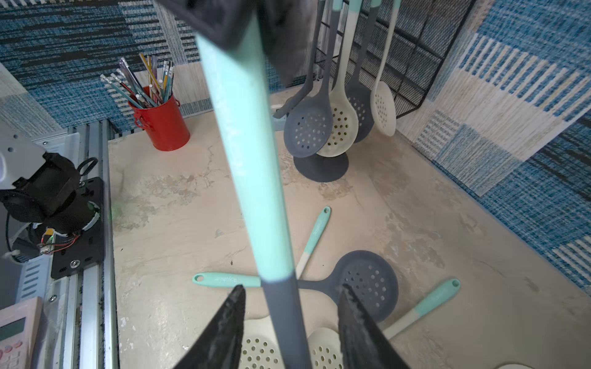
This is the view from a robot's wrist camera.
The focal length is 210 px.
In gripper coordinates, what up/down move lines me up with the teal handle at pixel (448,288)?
225 millimeters down
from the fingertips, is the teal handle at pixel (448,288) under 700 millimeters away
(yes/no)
yes
